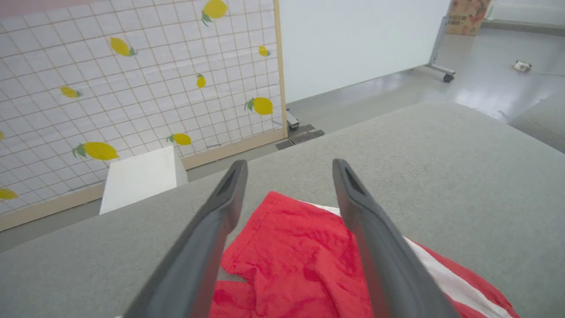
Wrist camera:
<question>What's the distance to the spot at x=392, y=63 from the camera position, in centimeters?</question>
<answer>129.2 cm.</answer>
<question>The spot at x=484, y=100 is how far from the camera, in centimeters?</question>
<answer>116.7 cm.</answer>
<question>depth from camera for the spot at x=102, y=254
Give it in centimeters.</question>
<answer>27.9 cm.</answer>
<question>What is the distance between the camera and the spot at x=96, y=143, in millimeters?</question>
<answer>691 mm.</answer>
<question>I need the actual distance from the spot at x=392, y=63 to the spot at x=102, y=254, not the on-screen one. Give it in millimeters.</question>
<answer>1518 mm.</answer>
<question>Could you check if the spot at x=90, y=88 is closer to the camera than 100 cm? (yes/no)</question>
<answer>Yes.</answer>
